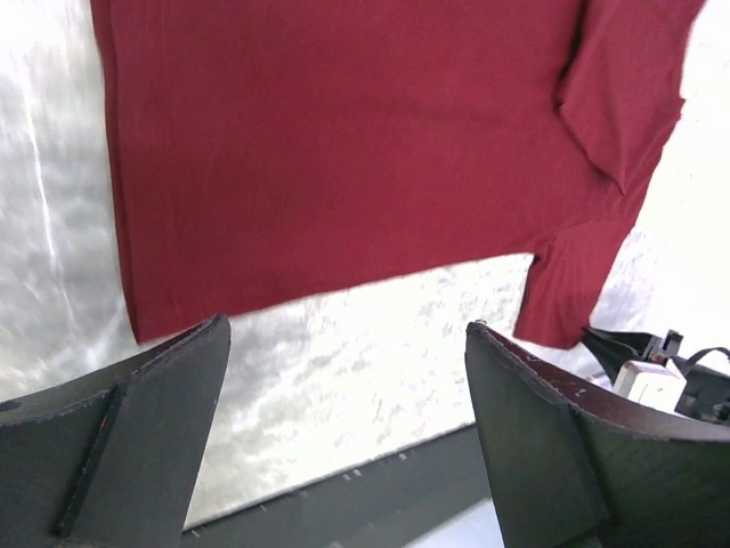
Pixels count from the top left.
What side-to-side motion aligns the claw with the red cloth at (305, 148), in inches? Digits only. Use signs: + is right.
-1
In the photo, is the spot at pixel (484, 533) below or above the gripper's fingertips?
below
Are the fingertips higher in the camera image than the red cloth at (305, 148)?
no
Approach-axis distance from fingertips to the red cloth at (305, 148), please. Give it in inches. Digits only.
5
